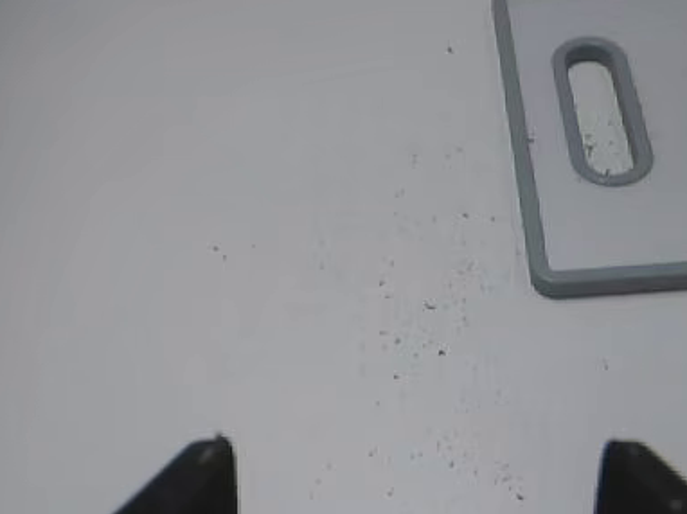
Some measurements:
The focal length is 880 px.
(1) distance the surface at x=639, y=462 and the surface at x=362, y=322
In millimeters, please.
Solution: 299 mm
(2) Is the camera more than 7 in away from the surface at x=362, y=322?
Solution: yes
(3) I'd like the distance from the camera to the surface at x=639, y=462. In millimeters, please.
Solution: 108 mm
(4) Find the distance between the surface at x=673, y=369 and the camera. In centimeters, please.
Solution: 36.7 cm
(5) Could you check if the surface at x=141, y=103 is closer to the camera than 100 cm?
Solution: yes
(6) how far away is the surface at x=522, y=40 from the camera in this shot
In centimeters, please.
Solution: 50.0 cm
